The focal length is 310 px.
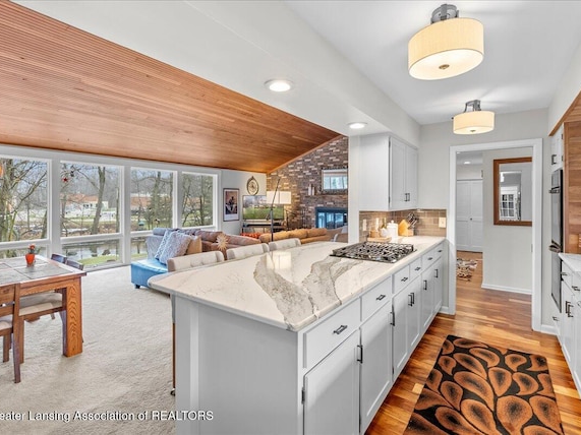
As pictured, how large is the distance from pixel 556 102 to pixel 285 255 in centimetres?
305

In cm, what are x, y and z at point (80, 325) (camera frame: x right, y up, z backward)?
(-197, -101, -280)

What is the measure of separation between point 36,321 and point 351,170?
4204 mm

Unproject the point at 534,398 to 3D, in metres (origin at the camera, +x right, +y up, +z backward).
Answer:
(1.78, -1.33, -2.34)

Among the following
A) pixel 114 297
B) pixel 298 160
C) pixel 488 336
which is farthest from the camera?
pixel 298 160

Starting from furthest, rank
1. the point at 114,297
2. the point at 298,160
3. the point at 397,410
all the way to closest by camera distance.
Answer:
the point at 298,160 → the point at 114,297 → the point at 397,410

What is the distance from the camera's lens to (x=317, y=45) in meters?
2.00

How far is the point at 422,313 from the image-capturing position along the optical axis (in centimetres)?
305

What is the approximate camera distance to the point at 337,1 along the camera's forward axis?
1.71 meters

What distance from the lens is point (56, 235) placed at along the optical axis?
564 cm

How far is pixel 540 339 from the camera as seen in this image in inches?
132

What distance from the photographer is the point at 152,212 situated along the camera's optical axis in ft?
24.2

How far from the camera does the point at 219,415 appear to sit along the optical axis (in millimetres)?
1496

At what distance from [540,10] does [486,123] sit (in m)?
1.19

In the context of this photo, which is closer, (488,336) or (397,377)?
(397,377)

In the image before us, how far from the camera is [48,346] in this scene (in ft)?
9.63

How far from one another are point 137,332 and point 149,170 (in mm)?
4937

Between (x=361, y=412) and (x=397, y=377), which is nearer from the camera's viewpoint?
(x=361, y=412)

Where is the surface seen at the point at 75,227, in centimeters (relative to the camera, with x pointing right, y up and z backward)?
(-438, -20, -608)

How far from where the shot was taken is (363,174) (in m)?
3.69

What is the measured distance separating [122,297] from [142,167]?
11.7ft

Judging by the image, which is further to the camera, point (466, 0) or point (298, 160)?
point (298, 160)

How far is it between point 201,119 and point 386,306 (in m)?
4.89
